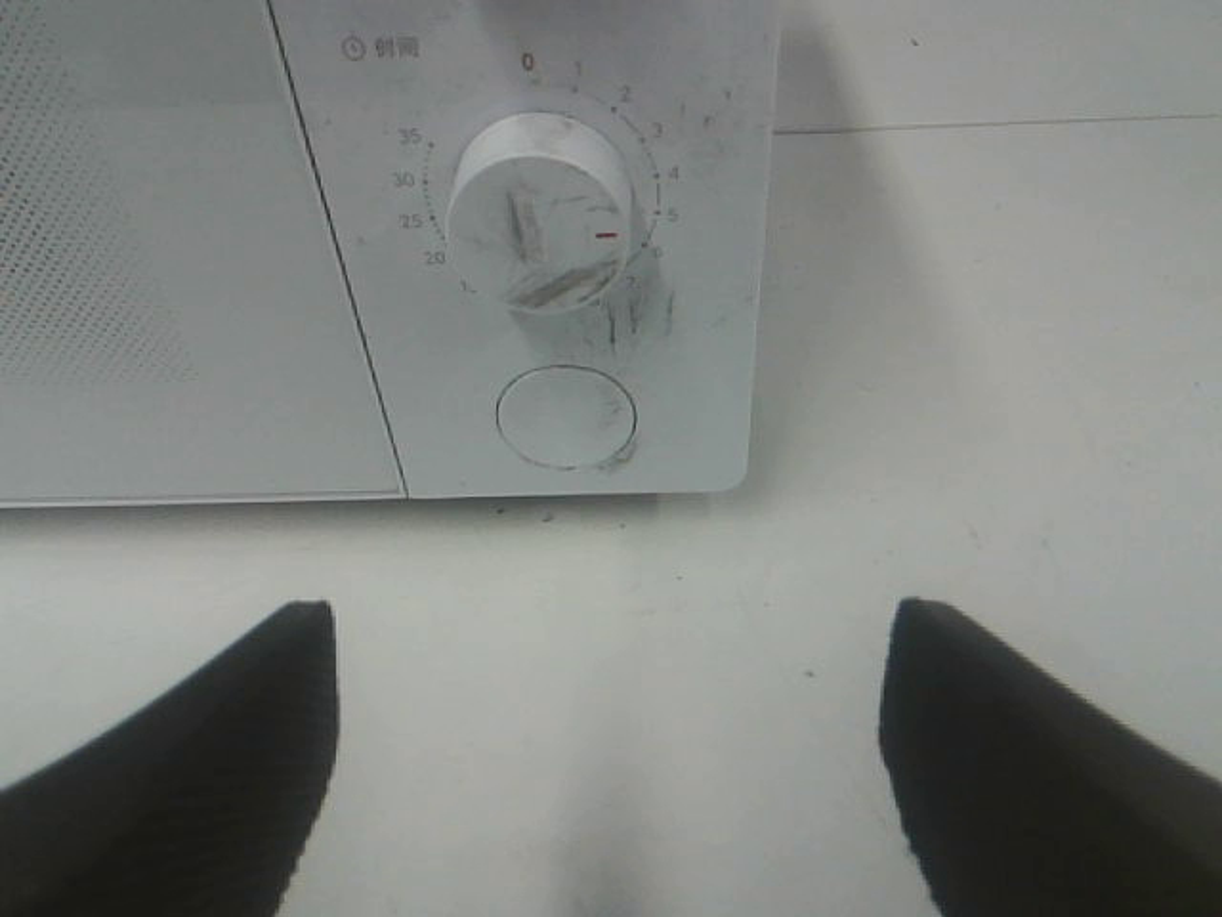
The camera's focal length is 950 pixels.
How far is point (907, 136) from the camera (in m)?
0.457
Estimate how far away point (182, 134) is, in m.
0.194
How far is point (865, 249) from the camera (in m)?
0.385
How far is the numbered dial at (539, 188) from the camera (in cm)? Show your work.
True size ≈ 3.9 cm
Opposite edges: (539, 113), (539, 312)
Size in pixels = 312 - 113 = 199 px
Depth = focal length · true size / size in pixels = 950 · 3.9 / 199 = 18.6 cm
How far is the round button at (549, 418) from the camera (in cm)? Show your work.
True size ≈ 3.5 cm
Opposite edges: (497, 418), (634, 418)
Size in pixels = 634 - 497 = 137 px
Depth = focal length · true size / size in pixels = 950 · 3.5 / 137 = 24.3 cm
